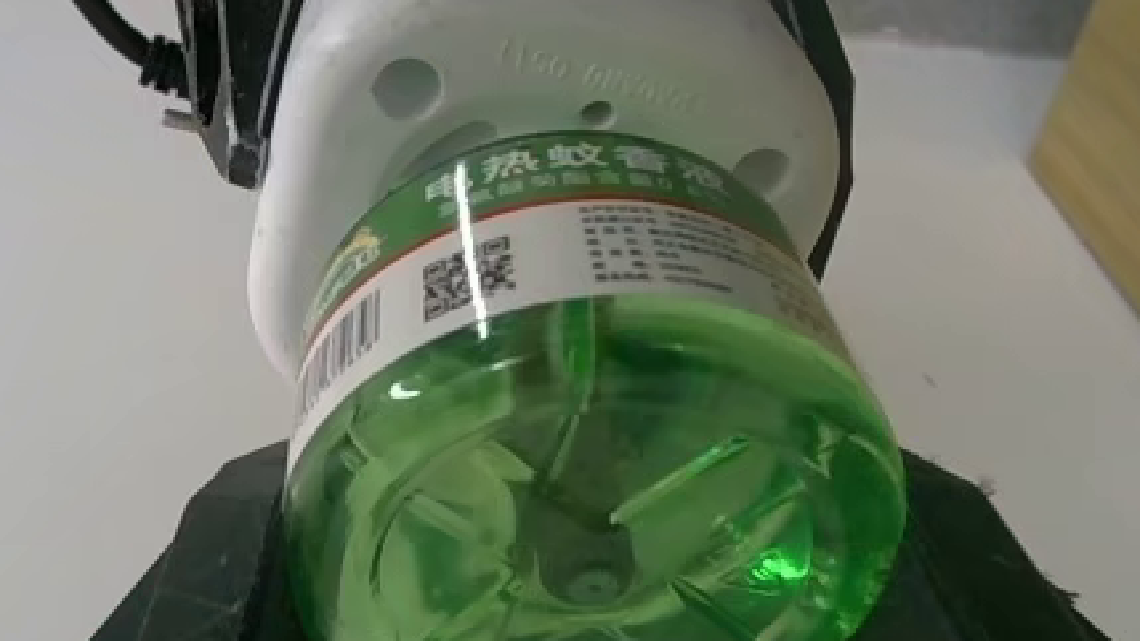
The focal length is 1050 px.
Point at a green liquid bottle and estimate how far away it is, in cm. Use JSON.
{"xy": [593, 493], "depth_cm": 7.0}
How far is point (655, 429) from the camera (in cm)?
6.6
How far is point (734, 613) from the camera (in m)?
0.075
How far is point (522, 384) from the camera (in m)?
0.064
